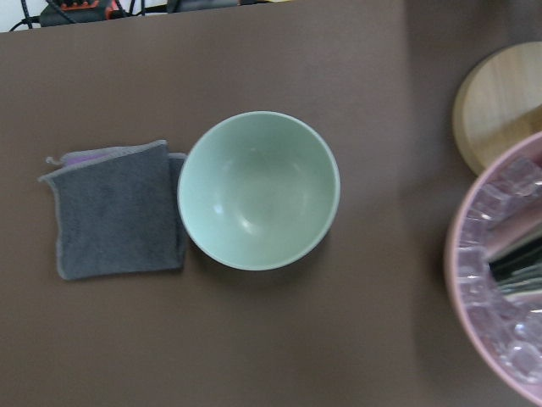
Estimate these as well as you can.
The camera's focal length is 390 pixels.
Operator: So how far is the spot at pixel column 469, row 358 from the spot at pixel column 528, row 59? Give it in centimeters.
Robot: 28.0 cm
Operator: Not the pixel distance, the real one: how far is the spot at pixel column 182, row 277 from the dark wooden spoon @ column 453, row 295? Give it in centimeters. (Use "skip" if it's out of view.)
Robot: skip
Operator: Give a pixel on a grey cloth, and its distance along the optical axis in centimeters. (Use "skip" if it's out of view.)
Robot: column 118, row 211, 38.3 cm
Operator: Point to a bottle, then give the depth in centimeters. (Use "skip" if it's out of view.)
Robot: skip
